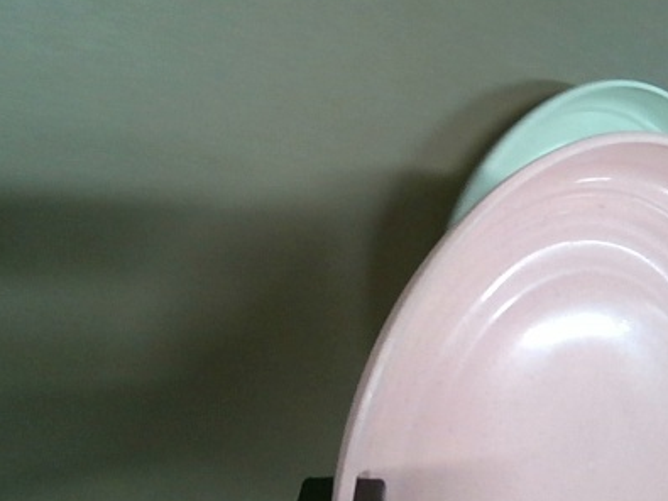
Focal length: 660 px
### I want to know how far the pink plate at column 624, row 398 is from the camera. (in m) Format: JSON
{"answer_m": 0.189}

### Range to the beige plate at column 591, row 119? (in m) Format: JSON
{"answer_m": 0.313}

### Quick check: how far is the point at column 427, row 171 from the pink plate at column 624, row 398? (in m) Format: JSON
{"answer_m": 0.146}

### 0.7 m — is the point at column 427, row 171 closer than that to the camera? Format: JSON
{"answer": true}

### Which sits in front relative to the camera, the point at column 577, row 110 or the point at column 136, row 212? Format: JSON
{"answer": "point at column 136, row 212"}

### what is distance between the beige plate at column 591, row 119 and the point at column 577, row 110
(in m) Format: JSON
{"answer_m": 0.011}

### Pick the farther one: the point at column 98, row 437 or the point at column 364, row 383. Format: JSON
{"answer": "point at column 98, row 437"}

